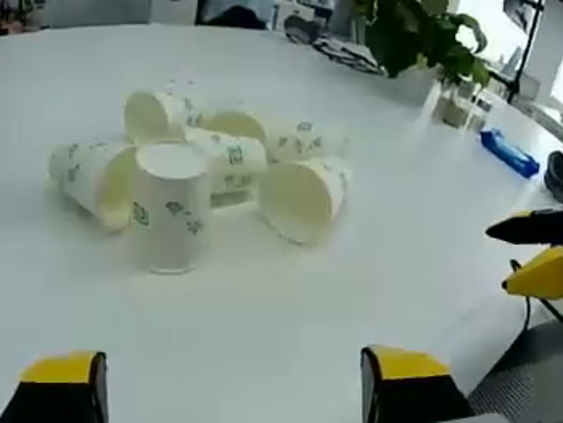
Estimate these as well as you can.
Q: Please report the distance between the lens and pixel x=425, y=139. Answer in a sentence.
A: That's 635 mm.
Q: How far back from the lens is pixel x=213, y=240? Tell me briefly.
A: Maybe 291 mm.
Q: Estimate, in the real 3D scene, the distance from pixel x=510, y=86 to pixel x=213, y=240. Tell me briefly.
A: About 2344 mm, straight-line.
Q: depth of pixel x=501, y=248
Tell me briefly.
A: Maybe 397 mm.
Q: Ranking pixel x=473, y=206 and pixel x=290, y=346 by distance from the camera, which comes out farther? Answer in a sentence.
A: Pixel x=473, y=206 is more distant.
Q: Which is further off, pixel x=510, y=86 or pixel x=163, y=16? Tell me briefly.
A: Pixel x=163, y=16, by depth.
